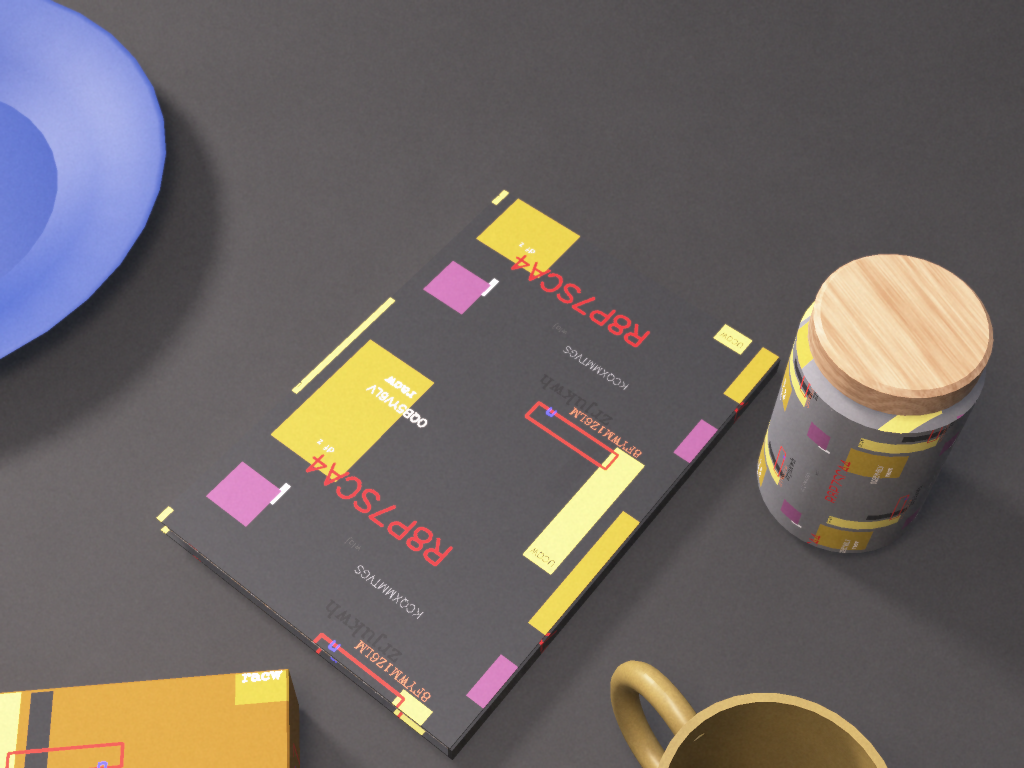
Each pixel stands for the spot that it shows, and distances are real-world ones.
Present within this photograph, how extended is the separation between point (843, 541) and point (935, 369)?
0.10m

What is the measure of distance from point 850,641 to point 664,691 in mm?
127

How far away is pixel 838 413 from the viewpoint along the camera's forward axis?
19.82 inches

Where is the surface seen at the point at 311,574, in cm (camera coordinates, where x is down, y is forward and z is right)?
(7.4, 55.9, -7.8)

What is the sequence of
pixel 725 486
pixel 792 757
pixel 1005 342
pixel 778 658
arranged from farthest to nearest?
1. pixel 1005 342
2. pixel 725 486
3. pixel 778 658
4. pixel 792 757

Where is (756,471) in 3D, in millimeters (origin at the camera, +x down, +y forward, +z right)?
(37, 601, 102)

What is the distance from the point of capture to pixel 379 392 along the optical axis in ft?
1.99

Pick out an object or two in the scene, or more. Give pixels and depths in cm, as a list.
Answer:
- book (470,465): 58.8 cm

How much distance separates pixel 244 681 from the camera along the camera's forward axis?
19.96 inches

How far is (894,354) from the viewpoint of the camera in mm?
493

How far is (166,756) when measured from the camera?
0.49 metres

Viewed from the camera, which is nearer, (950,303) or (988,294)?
(950,303)

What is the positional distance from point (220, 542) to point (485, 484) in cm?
10.7

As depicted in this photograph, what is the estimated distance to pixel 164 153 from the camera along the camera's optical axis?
26.09 inches

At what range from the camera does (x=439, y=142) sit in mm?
702

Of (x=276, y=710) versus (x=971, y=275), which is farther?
(x=971, y=275)

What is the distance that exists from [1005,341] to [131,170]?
0.40 m

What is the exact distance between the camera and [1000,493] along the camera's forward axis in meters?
0.60
